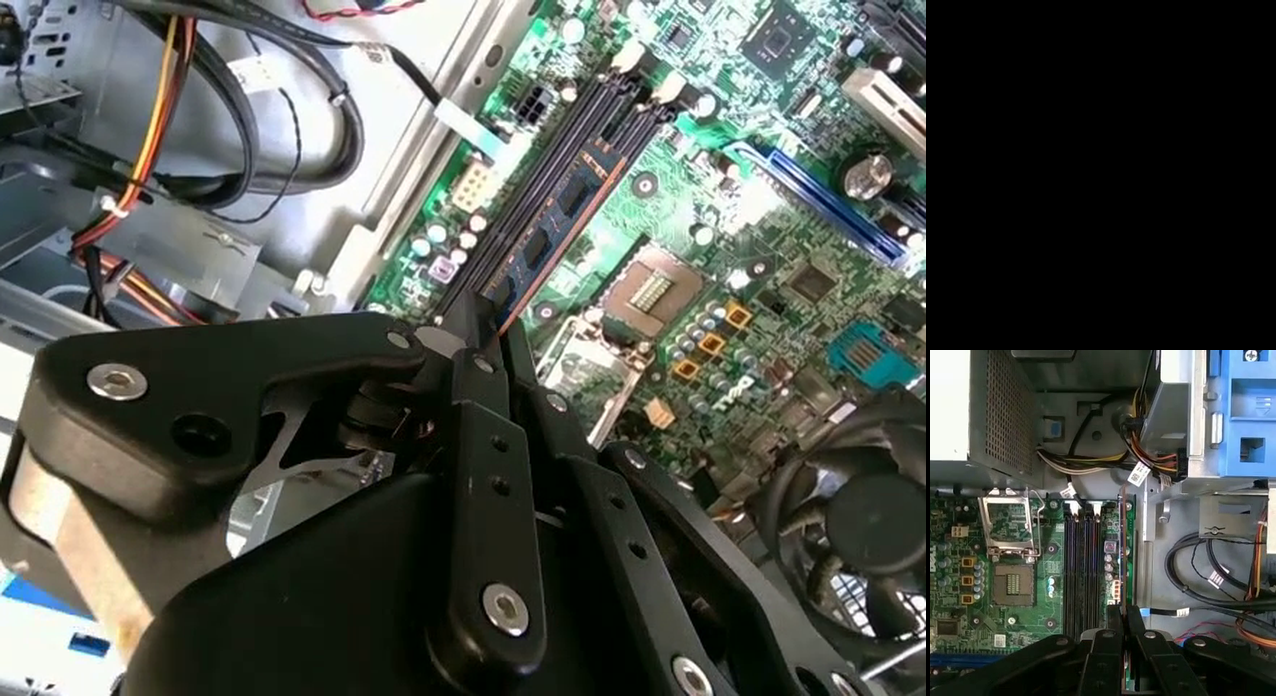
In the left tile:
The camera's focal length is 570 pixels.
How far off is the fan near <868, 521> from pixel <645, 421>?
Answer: 11.4cm
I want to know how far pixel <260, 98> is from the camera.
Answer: 24.5cm
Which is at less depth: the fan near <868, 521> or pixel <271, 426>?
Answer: Pixel <271, 426>
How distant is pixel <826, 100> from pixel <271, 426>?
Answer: 26.4cm
